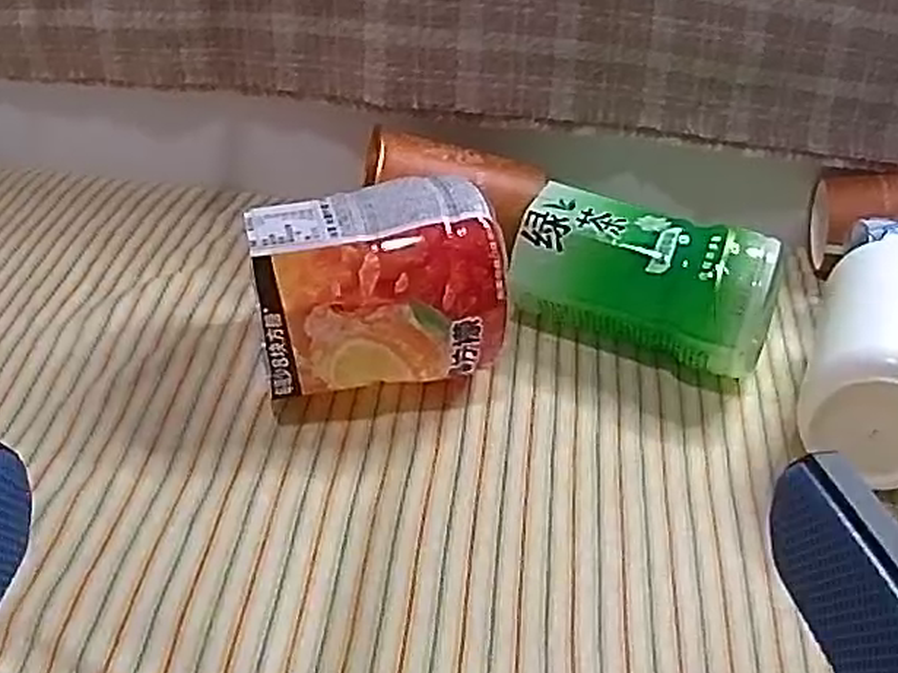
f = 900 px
Since the green tea cup @ (646,285) won't move, the striped cloth @ (244,664) must go to the right in the image to meet it.
Toward the striped cloth @ (244,664), the green tea cup @ (646,285) must move in the image in this vertical direction: down.
To place the white cup @ (889,358) at the striped cloth @ (244,664), the robot would have to move it horizontally to the left in the image.
Vertical direction in the photo, the striped cloth @ (244,664) to the white cup @ (889,358): up.
